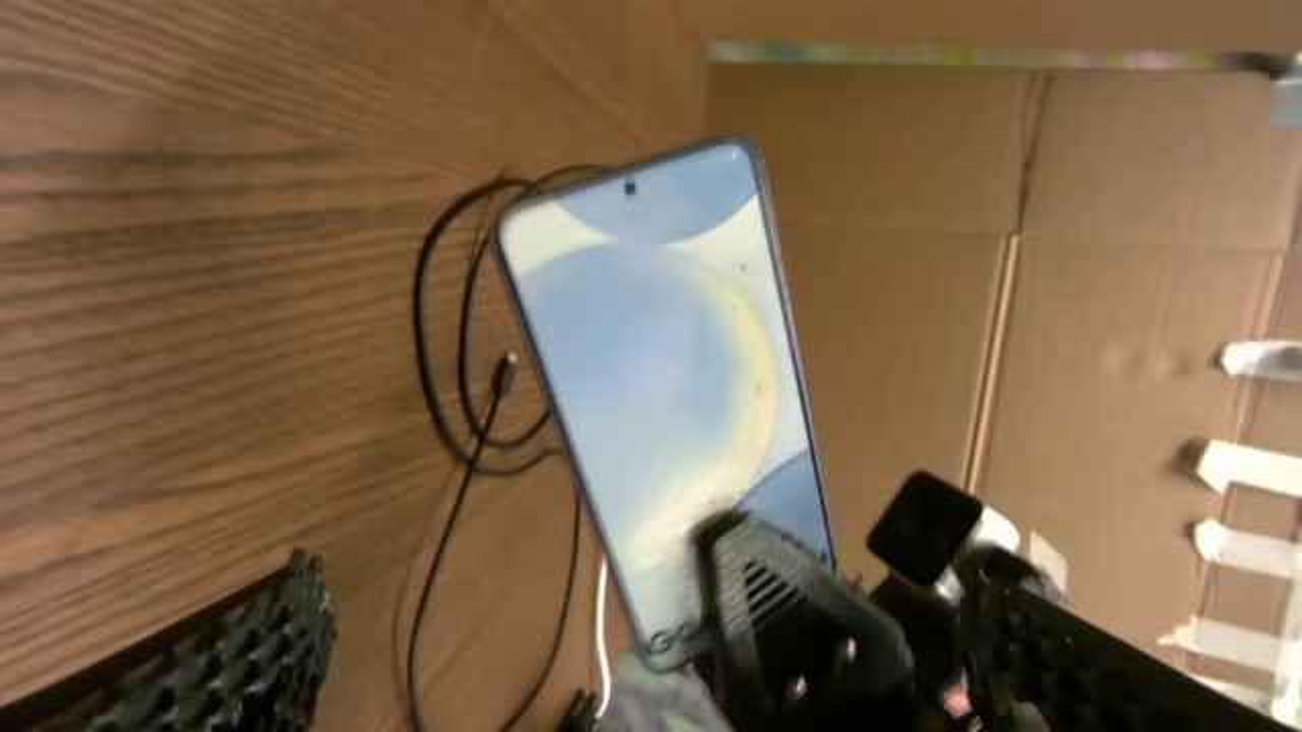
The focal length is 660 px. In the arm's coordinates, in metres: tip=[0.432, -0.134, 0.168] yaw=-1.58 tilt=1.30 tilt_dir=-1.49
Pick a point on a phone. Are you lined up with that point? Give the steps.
Phone: pixel (639, 261)
Where the gripper would land if lowered vertically: left of the image
Offset right in the image ~ 0.092 m
Offset up in the image ~ 0.028 m
Image right, in the arm's axes = (cos(yaw), sin(yaw)) = (cos(-1.58), sin(-1.58)) = (-0.009, -1.000)
Image up, in the arm's axes = (-sin(yaw), cos(yaw)) = (1.000, -0.009)
Move = offset right * image right + offset up * image up = 0.092 * (-0.009, -1.000) + 0.028 * (1.000, -0.009) = (0.027, -0.092) m
Goal = tip + move = (0.432, -0.134) + (0.027, -0.092) = (0.459, -0.226) m
Length of the move = sqrt(0.027**2 + (-0.092)**2) = 0.096 m
Lined up (within 0.02 m)? 0.096 >= 0.02, so no
